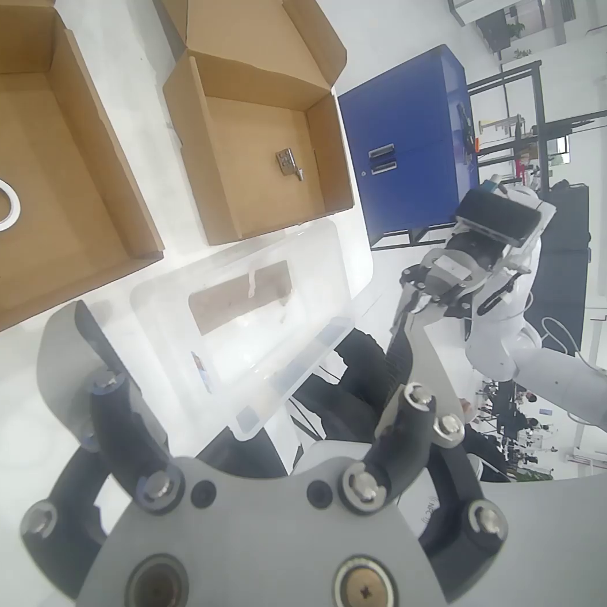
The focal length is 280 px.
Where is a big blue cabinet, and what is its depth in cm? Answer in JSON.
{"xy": [403, 143], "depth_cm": 110.0}
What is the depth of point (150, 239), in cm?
27.4
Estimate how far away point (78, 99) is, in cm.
24.0
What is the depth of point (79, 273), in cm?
28.0
